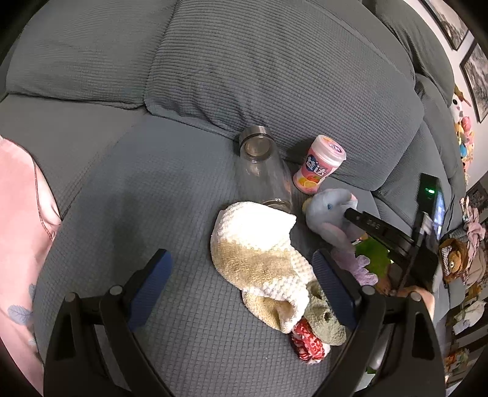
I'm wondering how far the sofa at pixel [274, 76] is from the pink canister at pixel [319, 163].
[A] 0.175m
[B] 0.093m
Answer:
A
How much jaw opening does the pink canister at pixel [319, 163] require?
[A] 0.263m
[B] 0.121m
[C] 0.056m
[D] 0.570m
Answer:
C
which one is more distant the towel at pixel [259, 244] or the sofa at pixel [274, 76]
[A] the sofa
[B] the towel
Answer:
A
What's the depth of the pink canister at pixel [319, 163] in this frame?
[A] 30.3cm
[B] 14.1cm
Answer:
A
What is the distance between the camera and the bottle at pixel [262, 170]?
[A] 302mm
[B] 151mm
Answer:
A
